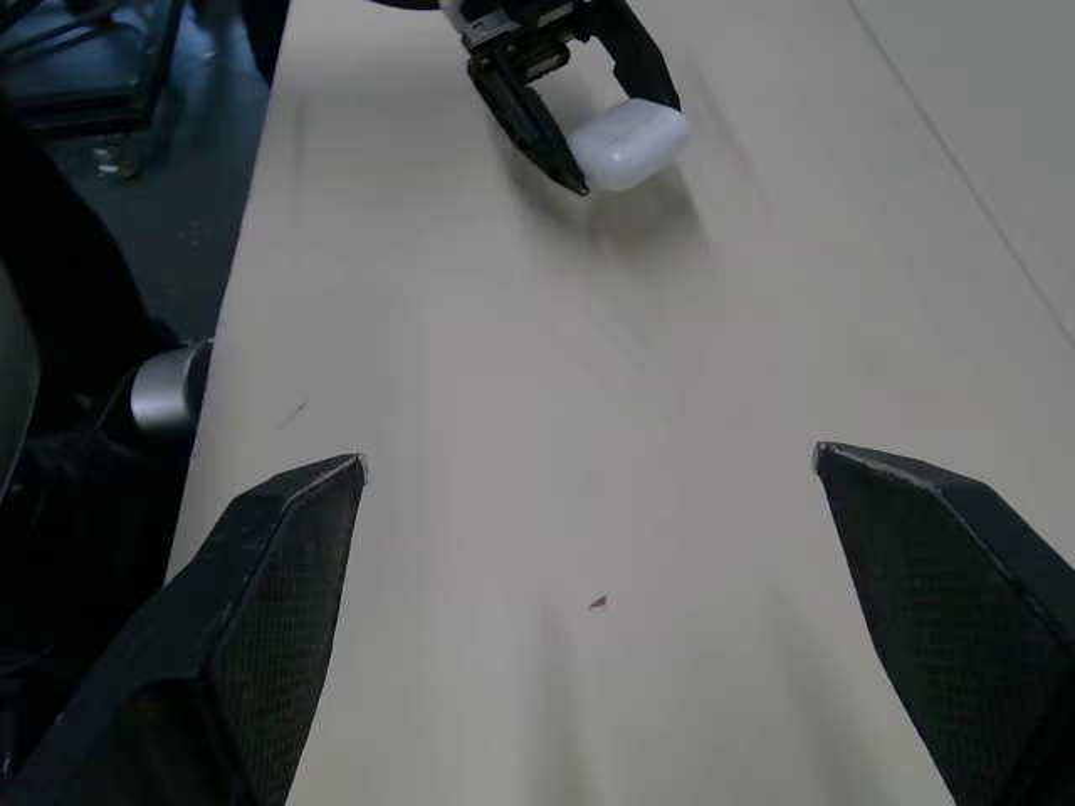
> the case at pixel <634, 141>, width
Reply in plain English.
Width-wise, the case at pixel <634, 141> comes in at 2.0 inches.
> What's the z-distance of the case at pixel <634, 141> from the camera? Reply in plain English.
The scene depth at the case at pixel <634, 141> is 11.0 inches.
